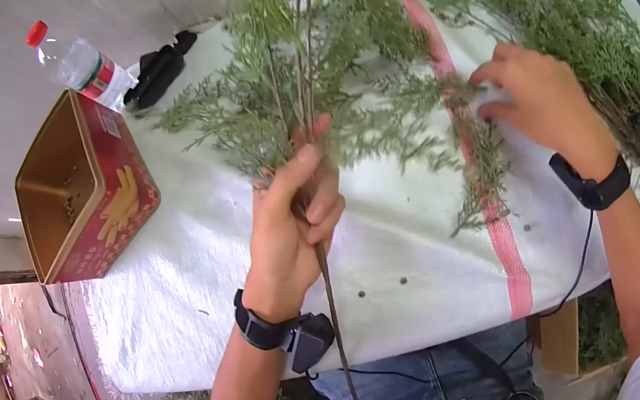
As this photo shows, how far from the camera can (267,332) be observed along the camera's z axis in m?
0.283

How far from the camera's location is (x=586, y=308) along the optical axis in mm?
640

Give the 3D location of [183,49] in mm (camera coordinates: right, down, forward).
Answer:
(-214, -221, 425)

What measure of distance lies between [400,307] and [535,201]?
0.660 ft

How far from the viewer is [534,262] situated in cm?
31.6

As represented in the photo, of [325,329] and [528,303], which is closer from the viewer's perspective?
[325,329]

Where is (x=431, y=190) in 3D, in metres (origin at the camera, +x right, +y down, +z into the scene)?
(0.123, -0.011, 0.351)

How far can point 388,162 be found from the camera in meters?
0.361

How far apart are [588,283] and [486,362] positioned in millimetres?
237

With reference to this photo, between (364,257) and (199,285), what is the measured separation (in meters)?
0.210

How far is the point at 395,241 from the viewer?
0.338 metres

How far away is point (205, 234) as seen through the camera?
39.1 cm

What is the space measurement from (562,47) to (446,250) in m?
0.305

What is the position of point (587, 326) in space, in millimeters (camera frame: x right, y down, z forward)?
(715, 353, 625)

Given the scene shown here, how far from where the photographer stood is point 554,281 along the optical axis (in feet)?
1.016

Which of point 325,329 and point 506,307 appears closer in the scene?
point 325,329

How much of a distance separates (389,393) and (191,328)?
0.350 meters

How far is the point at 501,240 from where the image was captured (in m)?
0.328

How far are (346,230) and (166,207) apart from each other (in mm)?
243

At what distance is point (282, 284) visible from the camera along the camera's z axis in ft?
0.893
